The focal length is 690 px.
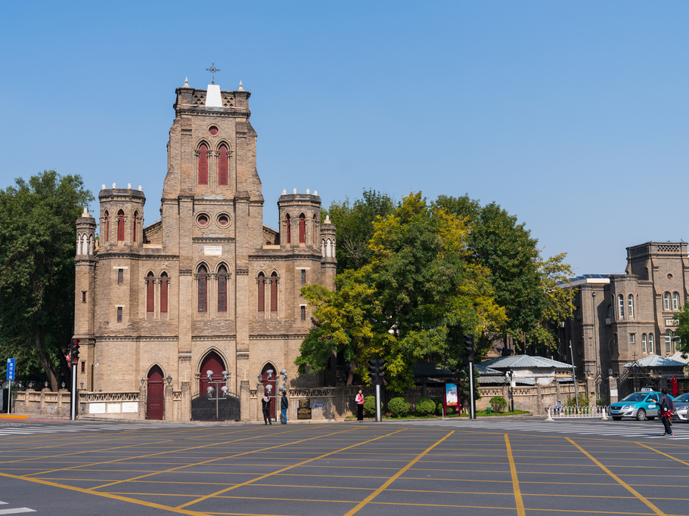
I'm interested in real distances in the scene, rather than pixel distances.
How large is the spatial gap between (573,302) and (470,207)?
54.9ft

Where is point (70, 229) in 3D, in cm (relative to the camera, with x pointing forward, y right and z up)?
(5208, -2055, 216)

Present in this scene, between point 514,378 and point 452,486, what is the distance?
3875cm

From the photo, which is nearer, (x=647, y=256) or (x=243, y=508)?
(x=243, y=508)

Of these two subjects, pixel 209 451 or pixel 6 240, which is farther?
pixel 6 240

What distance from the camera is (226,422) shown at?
38153 mm

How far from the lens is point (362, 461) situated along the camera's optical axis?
17688 mm

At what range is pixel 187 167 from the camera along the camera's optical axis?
48556mm

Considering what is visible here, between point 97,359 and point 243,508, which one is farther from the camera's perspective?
point 97,359

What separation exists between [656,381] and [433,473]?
50.5 m

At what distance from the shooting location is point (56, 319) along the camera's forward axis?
5155cm

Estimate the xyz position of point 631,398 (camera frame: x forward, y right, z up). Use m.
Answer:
(34.38, 14.24, -6.97)

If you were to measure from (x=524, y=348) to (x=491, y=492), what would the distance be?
53.7 m

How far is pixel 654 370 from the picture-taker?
195 ft

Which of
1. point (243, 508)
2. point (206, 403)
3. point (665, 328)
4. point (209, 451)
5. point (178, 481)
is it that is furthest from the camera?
point (665, 328)

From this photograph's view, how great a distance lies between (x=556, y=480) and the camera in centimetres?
1417

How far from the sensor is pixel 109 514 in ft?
36.6

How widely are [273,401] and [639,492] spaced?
114 ft

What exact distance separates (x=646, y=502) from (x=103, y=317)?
39735 millimetres

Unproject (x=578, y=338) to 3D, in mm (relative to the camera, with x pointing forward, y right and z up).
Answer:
(66825, 22500, -7719)

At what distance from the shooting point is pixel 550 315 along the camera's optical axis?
183 feet

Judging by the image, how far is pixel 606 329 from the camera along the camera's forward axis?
213ft

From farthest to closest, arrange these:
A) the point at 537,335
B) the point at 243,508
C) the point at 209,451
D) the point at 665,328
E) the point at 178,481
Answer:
the point at 665,328 > the point at 537,335 > the point at 209,451 > the point at 178,481 > the point at 243,508
